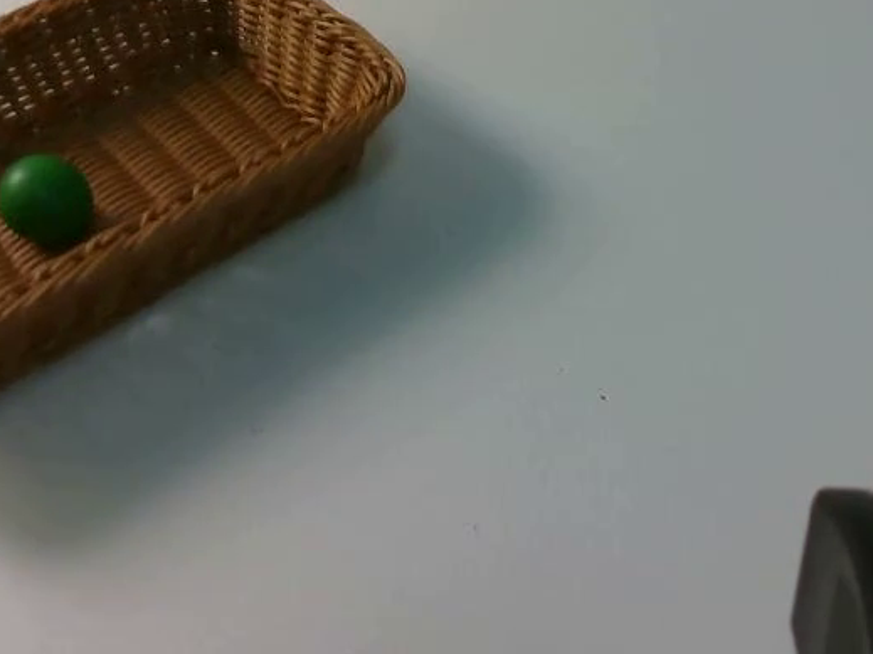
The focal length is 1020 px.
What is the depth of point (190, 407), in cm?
45.0
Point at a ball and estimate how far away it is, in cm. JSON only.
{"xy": [44, 199], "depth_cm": 48.4}
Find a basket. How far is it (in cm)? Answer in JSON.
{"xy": [313, 10], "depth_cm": 54.4}
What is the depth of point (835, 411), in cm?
44.6
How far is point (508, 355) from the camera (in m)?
0.467
